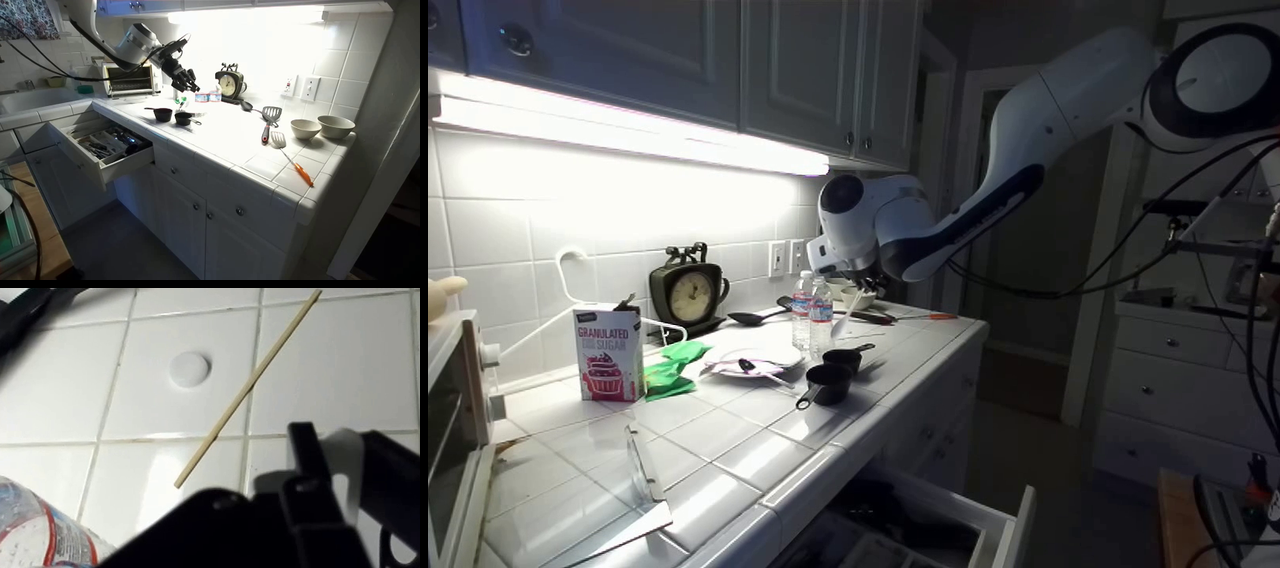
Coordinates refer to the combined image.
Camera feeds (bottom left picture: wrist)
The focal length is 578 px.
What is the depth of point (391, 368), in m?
0.382
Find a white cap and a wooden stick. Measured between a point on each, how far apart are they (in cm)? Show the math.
White cap: pixel (190, 370), depth ≈ 42.6 cm
Wooden stick: pixel (249, 387), depth ≈ 40.6 cm
Difference across the image ≈ 4.5 cm
Depth difference = 42.6 − 40.6 = 2.0 cm
Distance = √(difference across the image² + depth difference²) = √(4.5² + 2.0²) = 4.9 cm
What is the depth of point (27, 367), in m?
0.484
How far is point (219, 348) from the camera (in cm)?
43.4
